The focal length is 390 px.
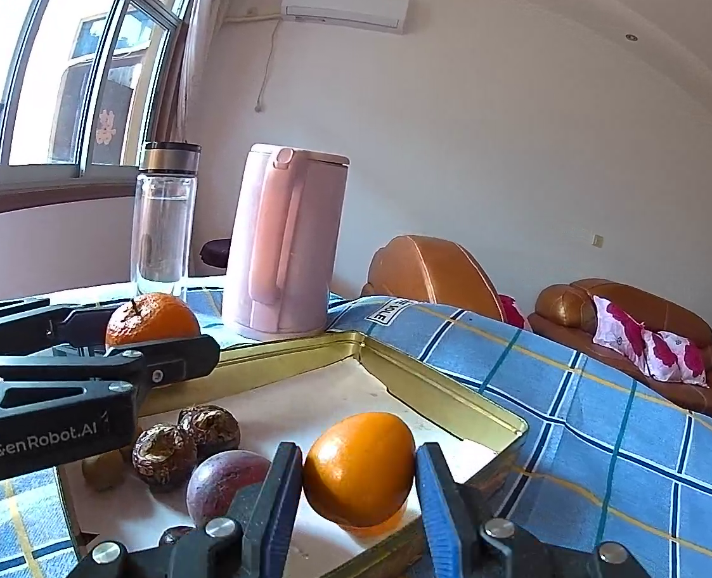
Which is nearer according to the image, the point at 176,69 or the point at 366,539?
the point at 366,539

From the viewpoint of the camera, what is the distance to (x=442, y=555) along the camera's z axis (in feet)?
0.231

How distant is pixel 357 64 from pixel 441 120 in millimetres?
656

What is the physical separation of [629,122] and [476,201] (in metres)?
1.529

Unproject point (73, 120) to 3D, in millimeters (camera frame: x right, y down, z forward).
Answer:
(-1259, -833, 1307)

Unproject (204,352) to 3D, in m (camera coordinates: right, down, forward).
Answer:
(-0.064, 0.025, 0.155)

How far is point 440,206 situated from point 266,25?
68.07 inches

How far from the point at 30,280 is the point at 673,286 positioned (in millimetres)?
4161

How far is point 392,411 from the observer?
1.064ft

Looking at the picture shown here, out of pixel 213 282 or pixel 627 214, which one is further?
pixel 627 214

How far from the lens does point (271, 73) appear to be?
225.0cm

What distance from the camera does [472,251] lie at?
254.3cm

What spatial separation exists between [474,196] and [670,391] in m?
1.785

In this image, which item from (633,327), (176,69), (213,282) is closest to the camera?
(213,282)

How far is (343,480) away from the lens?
10.2cm

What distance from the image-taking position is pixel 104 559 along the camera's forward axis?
0.052 m

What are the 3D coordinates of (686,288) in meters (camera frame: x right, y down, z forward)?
(2.888, -0.154, 2.508)

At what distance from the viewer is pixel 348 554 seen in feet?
0.548

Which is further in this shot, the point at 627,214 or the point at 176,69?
the point at 627,214

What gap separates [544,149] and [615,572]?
2.834m

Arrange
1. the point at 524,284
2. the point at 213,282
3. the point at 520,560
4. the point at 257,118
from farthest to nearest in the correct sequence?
the point at 524,284
the point at 257,118
the point at 213,282
the point at 520,560

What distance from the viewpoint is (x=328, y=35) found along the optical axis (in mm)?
2189

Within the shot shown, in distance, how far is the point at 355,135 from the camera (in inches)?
93.50
